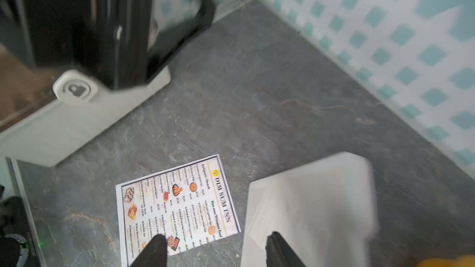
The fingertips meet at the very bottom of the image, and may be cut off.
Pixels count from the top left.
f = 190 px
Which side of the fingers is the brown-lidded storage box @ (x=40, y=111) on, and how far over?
26.3 centimetres left

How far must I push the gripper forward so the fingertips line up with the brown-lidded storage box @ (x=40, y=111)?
20.2 centimetres

